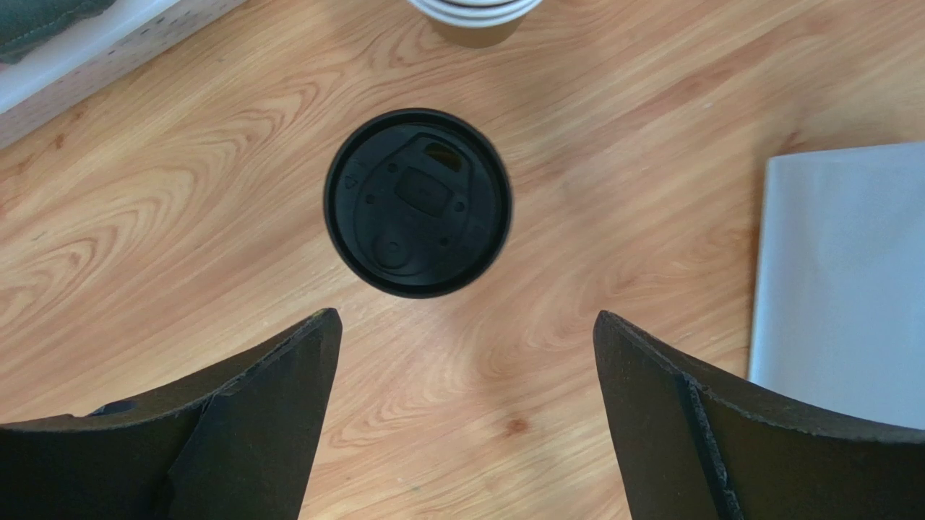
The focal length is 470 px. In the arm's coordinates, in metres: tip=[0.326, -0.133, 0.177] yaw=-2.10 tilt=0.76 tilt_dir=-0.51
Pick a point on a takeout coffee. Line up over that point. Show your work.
Takeout coffee: pixel (418, 202)
Going straight down, the gripper lands at: (471, 286)
Offset right in the picture ≈ -0.024 m
Offset up in the picture ≈ 0.039 m
Picture right, in the arm's axes = (cos(yaw), sin(yaw)) = (cos(-2.10), sin(-2.10)) = (-0.505, -0.863)
Picture up, in the arm's axes = (-sin(yaw), cos(yaw)) = (0.863, -0.505)
Move = offset right × picture right + offset up × picture up = -0.024 × (-0.505, -0.863) + 0.039 × (0.863, -0.505) = (0.046, 0.001) m
New position = tip + move = (0.326, -0.133) + (0.046, 0.001) = (0.372, -0.132) m
Length of the move = √(0.046² + 0.001²) = 0.046 m
Lined up before the move (within 0.02 m)? 0.046 ≥ 0.02, so no
